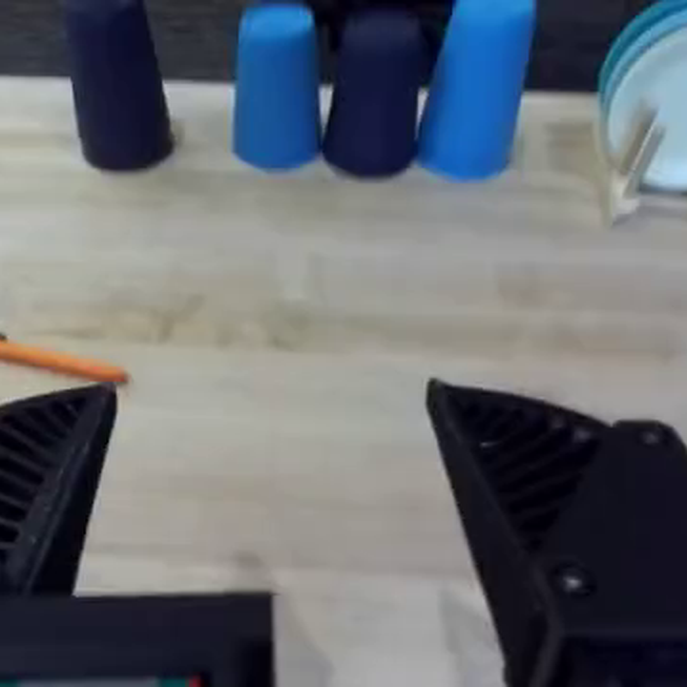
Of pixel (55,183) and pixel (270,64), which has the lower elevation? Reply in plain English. Pixel (55,183) is lower.
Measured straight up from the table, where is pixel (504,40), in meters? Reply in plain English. It's 0.107 m up.
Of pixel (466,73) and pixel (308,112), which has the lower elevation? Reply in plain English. Pixel (308,112) is lower.
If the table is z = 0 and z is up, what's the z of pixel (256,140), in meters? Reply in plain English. Its height is 0.023 m.
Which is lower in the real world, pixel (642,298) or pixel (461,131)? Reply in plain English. It's pixel (642,298).
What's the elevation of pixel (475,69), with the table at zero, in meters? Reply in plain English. It's 0.086 m up.
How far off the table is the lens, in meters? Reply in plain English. It's 0.332 m up.
